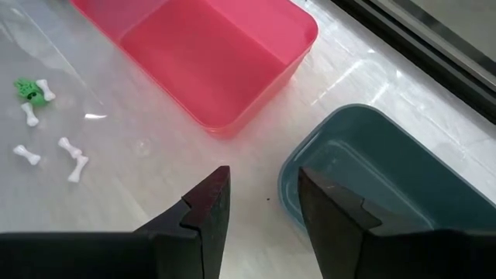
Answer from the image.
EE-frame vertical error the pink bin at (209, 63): 1.4 inches up.
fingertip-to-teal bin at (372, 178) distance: 6.3 inches.
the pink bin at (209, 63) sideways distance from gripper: 2.0 inches left.
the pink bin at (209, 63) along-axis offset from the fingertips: 7.0 inches.
